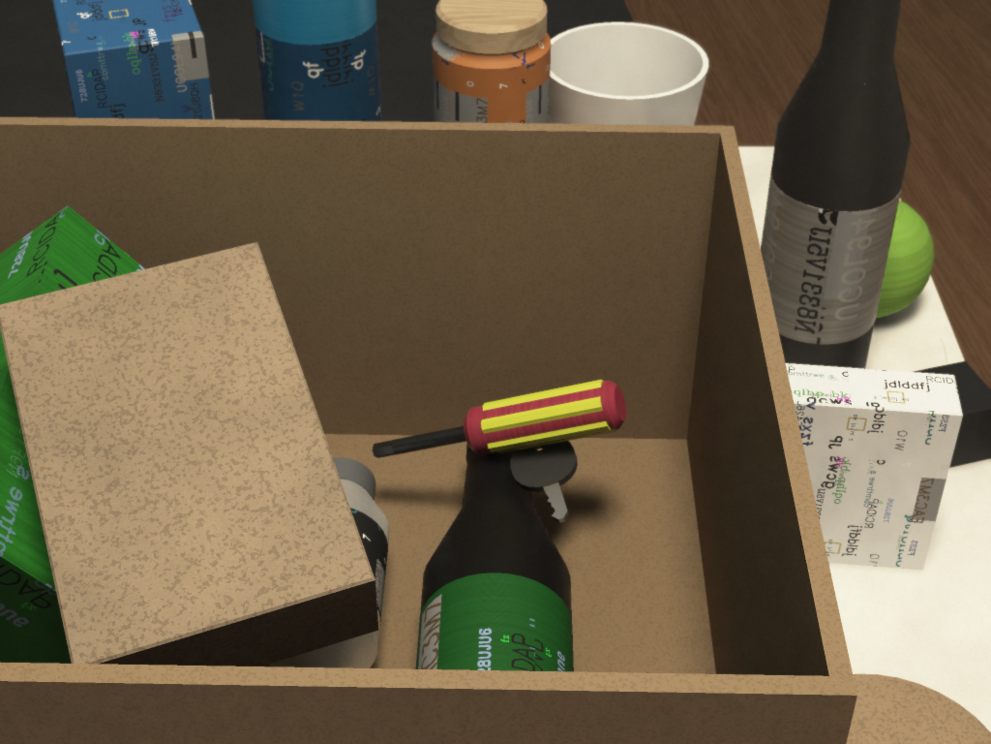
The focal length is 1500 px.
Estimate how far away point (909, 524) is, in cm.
64.1
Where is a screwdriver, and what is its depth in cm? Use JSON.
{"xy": [526, 421], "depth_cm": 62.2}
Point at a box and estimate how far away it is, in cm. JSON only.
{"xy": [876, 457], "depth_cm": 62.0}
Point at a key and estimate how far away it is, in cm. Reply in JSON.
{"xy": [546, 472], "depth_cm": 62.7}
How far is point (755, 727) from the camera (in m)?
0.40
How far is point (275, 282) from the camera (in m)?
0.67
